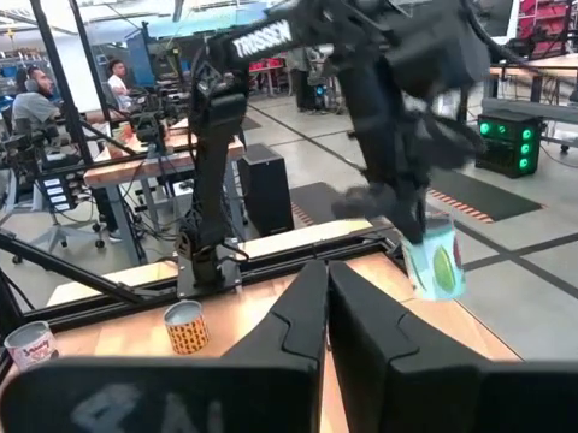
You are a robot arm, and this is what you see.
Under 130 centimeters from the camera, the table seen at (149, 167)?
no
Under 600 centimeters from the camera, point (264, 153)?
yes
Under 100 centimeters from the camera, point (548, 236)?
no
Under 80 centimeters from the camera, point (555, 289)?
no
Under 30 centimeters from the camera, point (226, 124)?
no
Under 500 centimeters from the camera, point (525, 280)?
yes
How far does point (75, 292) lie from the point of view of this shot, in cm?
Somewhere near 82 centimeters.
